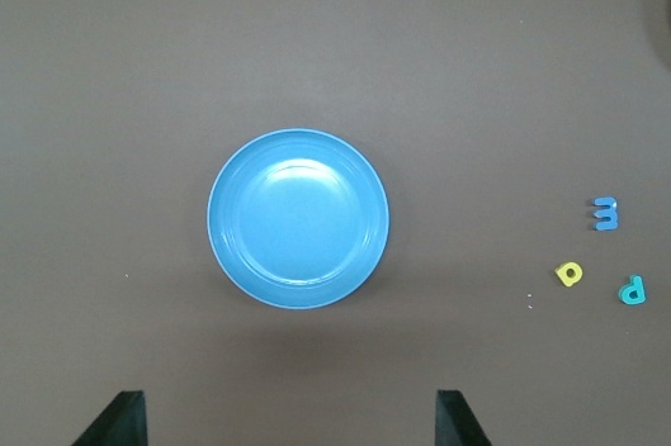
The gripper's vertical error to the blue plate near <298, 217>, expressed in its own frame, is 1 inch up.
The approach depth from the fingertips to the blue plate near <298, 217> is about 15 inches.
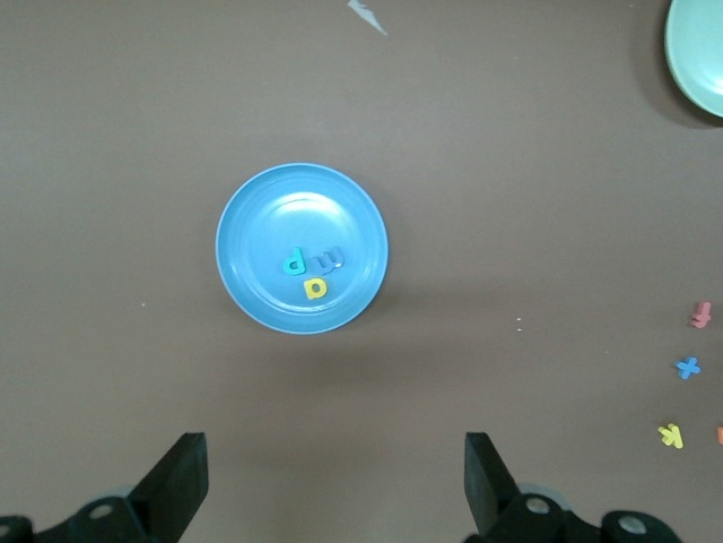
The gripper's vertical error to the blue plate near <302, 246>, expressed in its own frame, is 3 inches up.
The approach depth from the fingertips to the blue plate near <302, 246> is about 14 inches.
